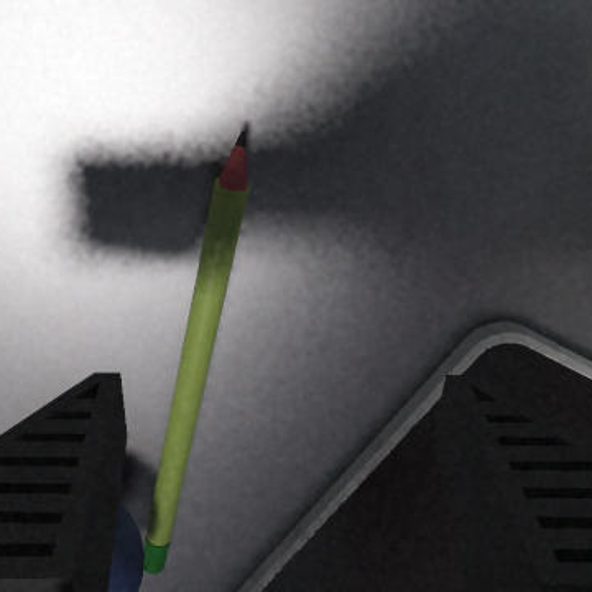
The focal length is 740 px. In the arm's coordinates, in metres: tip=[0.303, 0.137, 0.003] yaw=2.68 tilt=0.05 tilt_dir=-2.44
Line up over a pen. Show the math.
Pen: at (198, 351)
Going straight down, the gripper lands at: (265, 274)
Error right in the image ~ -0.017 m
Error up in the image ~ -0.018 m
Image right, in the arm's axes = (cos(yaw), sin(yaw)) = (cos(2.68), sin(2.68)) = (-0.895, 0.445)
Image up, in the arm's axes = (-sin(yaw), cos(yaw)) = (-0.445, -0.895)
Move = error right * image right + error up * image up = -0.017 * (-0.895, 0.445) + (-0.018) * (-0.445, -0.895) = (0.023, 0.009) m
New position = tip + move = (0.303, 0.137) + (0.023, 0.009) = (0.326, 0.146) m
Length of the move = sqrt(0.023**2 + 0.009**2) = 0.025 m
Lined up to begin with (within 0.02 m)? 0.025 >= 0.02, so no
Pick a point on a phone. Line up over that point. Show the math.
Phone: at (400, 482)
Going straight down, the gripper lands at: (265, 274)
Error right in the image ~ 0.041 m
Error up in the image ~ -0.066 m
Image right, in the arm's axes = (cos(yaw), sin(yaw)) = (cos(2.68), sin(2.68)) = (-0.895, 0.445)
Image up, in the arm's axes = (-sin(yaw), cos(yaw)) = (-0.445, -0.895)
Move = error right * image right + error up * image up = 0.041 * (-0.895, 0.445) + (-0.066) * (-0.445, -0.895) = (-0.007, 0.077) m
New position = tip + move = (0.303, 0.137) + (-0.007, 0.077) = (0.296, 0.214) m
Length of the move = sqrt((-0.007)**2 + 0.077**2) = 0.077 m
Lined up to begin with (within 0.02 m)? 0.077 >= 0.02, so no
